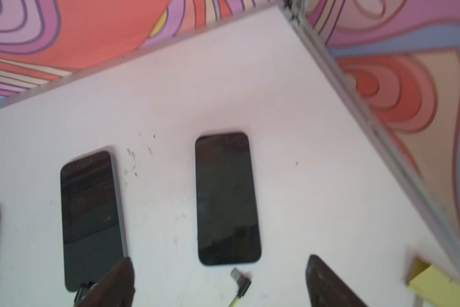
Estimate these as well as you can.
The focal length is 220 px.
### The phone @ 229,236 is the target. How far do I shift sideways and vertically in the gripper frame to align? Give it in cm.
0.7 centimeters to the right and 11.1 centimeters down

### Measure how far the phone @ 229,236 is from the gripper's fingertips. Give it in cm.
About 16.2 centimeters

